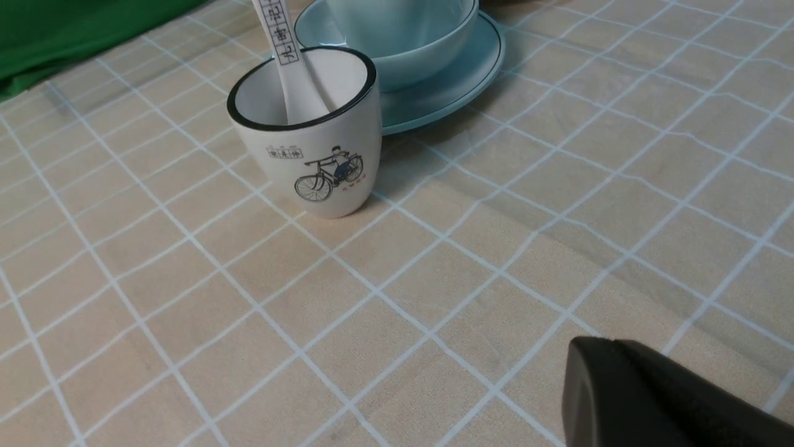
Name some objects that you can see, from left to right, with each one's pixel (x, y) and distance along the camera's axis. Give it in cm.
1. green cloth: [40, 40]; 50.5 cm
2. white spoon: [304, 103]; 31.0 cm
3. white ceramic cup: [329, 163]; 27.4 cm
4. light blue bowl: [438, 36]; 38.6 cm
5. blue saucer: [481, 59]; 38.5 cm

